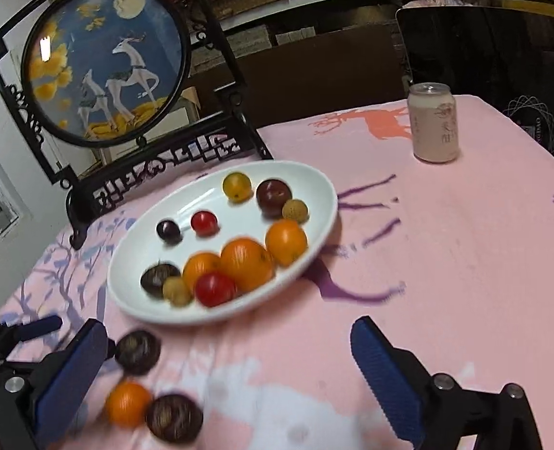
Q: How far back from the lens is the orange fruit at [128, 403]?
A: 159 millimeters
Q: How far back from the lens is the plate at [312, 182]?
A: 321 millimeters
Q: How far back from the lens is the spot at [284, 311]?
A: 228 millimeters
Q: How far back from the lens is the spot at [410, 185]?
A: 307 millimeters
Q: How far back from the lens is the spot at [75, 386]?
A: 70 millimeters
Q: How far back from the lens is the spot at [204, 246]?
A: 324 millimeters
